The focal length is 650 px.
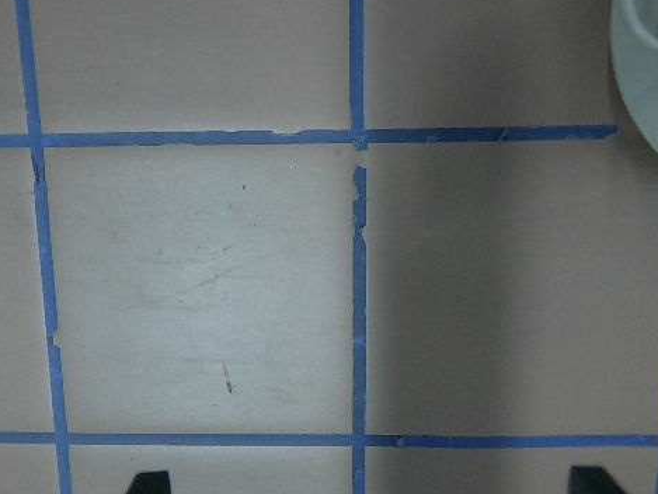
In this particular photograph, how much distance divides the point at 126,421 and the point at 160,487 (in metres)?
0.413

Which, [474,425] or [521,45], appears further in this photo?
[474,425]

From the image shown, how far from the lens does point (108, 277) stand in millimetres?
497

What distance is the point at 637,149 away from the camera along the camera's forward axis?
1.543ft

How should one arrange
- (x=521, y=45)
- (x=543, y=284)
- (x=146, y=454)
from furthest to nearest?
(x=146, y=454), (x=543, y=284), (x=521, y=45)

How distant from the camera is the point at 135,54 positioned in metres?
0.466

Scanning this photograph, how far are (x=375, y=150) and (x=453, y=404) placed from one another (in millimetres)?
207

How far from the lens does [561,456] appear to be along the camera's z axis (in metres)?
0.517

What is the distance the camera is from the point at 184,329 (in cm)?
50.4

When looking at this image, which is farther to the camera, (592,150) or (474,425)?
(474,425)

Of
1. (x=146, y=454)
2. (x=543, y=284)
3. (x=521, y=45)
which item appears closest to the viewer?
(x=521, y=45)

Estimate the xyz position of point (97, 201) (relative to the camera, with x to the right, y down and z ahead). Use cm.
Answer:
(-17.5, -3.4, 48.6)

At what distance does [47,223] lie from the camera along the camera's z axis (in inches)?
19.30

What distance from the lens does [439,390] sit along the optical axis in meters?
0.509

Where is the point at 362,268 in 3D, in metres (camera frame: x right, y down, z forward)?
(0.025, 0.016, 0.492)

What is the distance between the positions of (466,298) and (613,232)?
0.385 feet

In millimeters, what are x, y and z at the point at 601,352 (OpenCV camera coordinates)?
(208, 81, 500)

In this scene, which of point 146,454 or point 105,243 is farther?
point 146,454

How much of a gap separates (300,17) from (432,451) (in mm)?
346

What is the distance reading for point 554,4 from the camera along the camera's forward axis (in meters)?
0.453

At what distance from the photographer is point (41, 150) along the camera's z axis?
480 mm

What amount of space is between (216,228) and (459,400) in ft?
0.759

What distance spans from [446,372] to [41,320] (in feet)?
1.050
